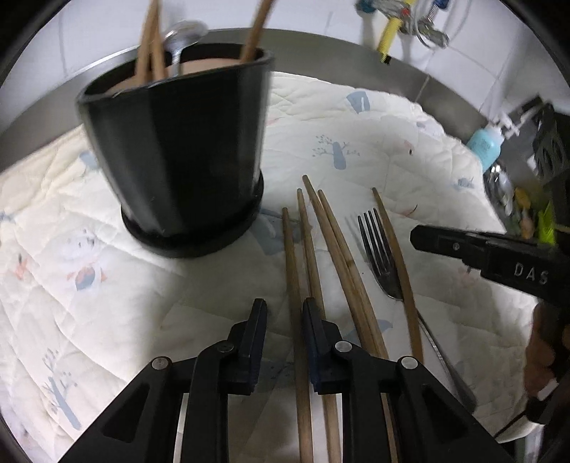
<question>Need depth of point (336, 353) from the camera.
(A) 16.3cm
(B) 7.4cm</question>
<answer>B</answer>
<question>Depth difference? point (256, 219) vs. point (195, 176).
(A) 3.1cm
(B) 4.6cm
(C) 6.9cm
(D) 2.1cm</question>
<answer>C</answer>
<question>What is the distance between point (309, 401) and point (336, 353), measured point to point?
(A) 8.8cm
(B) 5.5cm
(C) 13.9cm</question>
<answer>B</answer>
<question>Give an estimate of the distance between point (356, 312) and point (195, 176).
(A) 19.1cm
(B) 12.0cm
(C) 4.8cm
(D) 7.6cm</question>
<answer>B</answer>
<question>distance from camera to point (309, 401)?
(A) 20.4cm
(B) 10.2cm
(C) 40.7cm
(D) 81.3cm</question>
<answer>B</answer>
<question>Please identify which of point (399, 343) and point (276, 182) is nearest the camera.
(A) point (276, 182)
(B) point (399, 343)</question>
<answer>B</answer>
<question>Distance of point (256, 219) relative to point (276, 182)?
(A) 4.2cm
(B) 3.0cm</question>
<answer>A</answer>
